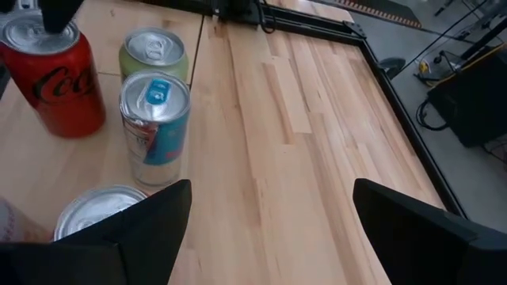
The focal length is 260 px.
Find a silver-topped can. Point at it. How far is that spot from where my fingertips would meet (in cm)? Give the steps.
Where the fingertips would meet: at (276, 188), depth ≈ 10.9 cm
Silver-topped can: at (152, 51), depth ≈ 23.7 cm
Forward = object depth − fingertip depth = 23.7 − 10.9 = 12.8 cm
Right of the fingertips ≈ -10.2 cm
Down from the fingertips ≈ -10.5 cm
Total distance = √(forward² + right² + down²) = √(12.8² + (-10.2)² + (-10.5)²) = 19.4 cm
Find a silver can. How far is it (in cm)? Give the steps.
Pixel: (155, 93)
Opposite edges: (123, 123), (185, 133)
Size in pixels = √((185 − 123)² + (133 − 123)²) = 63 px
True size ≈ 4.8 cm
Distance = focal length × true size ÷ size in pixels = 260 × 4.8 ÷ 63 = 19.8 cm
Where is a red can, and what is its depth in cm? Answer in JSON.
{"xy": [48, 59], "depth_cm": 20.5}
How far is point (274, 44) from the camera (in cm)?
59.8
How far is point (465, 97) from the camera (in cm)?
203.0
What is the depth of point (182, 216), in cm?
9.5
